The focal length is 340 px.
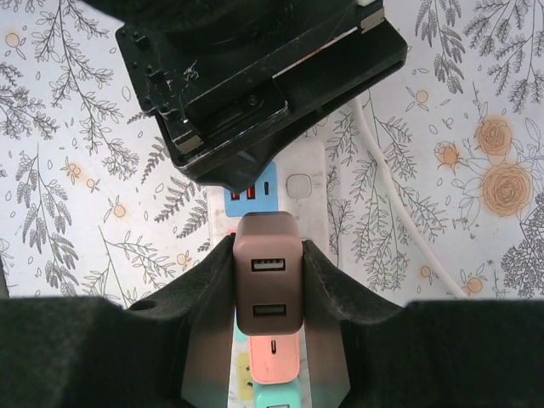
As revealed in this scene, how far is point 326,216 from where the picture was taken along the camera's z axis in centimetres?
22.0

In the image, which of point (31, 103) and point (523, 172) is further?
point (523, 172)

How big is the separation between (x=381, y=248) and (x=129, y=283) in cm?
19.0

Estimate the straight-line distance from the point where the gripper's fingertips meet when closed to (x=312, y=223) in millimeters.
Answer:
75

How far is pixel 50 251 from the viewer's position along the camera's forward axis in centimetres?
24.0

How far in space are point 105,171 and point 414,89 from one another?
23.2 centimetres

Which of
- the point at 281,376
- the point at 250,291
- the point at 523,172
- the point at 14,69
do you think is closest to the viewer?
the point at 250,291

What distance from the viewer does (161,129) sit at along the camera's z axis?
5.32 inches

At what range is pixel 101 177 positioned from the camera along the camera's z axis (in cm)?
23.8

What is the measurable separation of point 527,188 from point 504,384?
0.289m

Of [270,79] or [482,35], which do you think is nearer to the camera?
[270,79]

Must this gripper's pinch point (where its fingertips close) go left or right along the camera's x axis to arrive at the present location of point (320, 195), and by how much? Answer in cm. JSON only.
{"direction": "right", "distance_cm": 3.2}

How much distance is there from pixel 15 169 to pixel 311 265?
236 millimetres

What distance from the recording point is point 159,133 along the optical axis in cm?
23.8

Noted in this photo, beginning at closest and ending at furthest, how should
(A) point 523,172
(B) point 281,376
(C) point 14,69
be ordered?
(B) point 281,376 < (C) point 14,69 < (A) point 523,172

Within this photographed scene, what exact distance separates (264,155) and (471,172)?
0.570ft

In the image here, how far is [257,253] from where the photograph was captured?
12.2 centimetres

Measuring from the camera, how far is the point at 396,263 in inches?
10.05

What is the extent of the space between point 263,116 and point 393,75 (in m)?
0.164

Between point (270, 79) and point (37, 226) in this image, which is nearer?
point (270, 79)

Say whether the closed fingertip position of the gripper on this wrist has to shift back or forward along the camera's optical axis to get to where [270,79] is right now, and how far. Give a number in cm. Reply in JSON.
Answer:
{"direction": "back", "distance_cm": 2.4}

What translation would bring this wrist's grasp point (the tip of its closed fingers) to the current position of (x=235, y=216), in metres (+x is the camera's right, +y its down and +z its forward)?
(-0.022, -0.011, 0.061)

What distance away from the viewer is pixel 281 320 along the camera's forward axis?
12.7cm

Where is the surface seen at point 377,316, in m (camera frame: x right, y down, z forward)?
(0.013, 0.014, 0.042)

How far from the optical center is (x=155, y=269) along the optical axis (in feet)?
0.804

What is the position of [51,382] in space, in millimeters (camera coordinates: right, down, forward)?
(-20, 16, 30)

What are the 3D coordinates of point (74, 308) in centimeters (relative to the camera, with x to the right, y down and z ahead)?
(-2.1, 1.1, 3.4)
